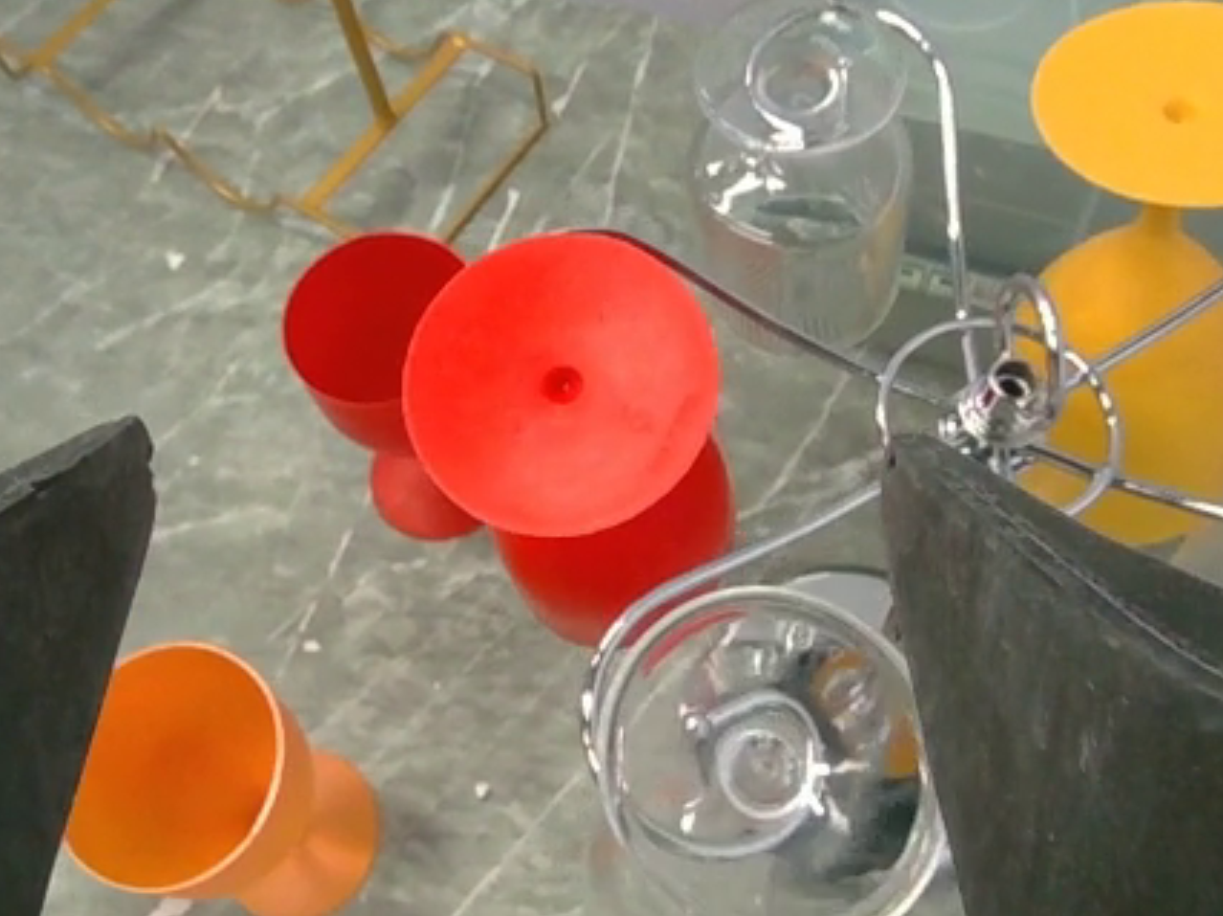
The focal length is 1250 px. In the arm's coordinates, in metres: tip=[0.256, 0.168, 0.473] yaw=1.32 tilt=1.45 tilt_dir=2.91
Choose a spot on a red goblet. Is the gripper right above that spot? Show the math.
Red goblet: at (360, 300)
Going straight down, the gripper lands at: (610, 722)
Gap right in the image ≈ -0.125 m
Gap up in the image ≈ 0.233 m
Image right, in the arm's axes = (cos(yaw), sin(yaw)) = (cos(1.32), sin(1.32)) = (0.248, 0.969)
Image up, in the arm's axes = (-sin(yaw), cos(yaw)) = (-0.969, 0.248)
Move = gap right * image right + gap up * image up = -0.125 * (0.248, 0.969) + 0.233 * (-0.969, 0.248) = (-0.257, -0.063) m
Goal = tip + move = (0.256, 0.168) + (-0.257, -0.063) = (-0.001, 0.105) m
Length of the move = sqrt((-0.257)^2 + (-0.063)^2) = 0.265 m
Lined up (within 0.02 m)? 0.265 >= 0.02, so no
